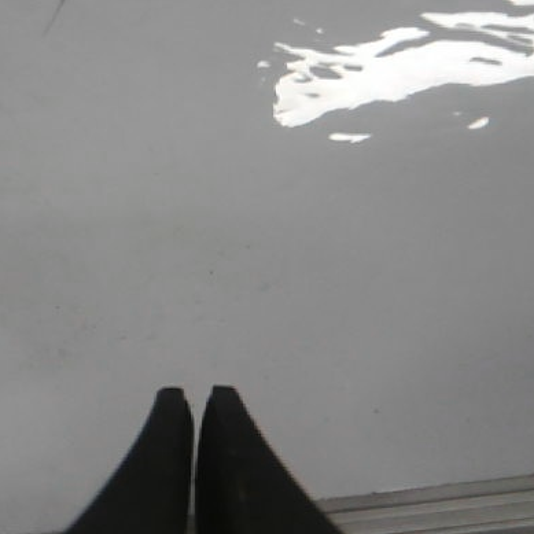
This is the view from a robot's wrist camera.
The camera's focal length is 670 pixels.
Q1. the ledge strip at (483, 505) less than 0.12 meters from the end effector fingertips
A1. yes

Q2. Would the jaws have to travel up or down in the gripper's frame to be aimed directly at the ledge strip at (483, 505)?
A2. down

